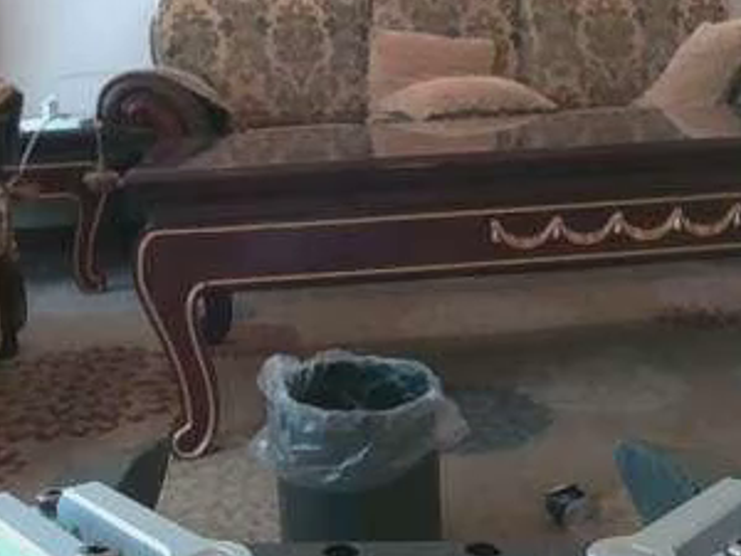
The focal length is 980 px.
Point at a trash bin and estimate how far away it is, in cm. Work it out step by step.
Position in the image: (361, 426)
Edges: (255, 446), (448, 446)
Span in pixels = 448 − 255 = 193 px
Physical span ≈ 24.2 cm
Distance = focal length × physical span / span in pixels = 980 × 24.2 / 193 = 122.9 cm
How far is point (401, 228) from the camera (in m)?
1.677
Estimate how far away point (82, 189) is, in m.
2.902
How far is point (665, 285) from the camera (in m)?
2.732
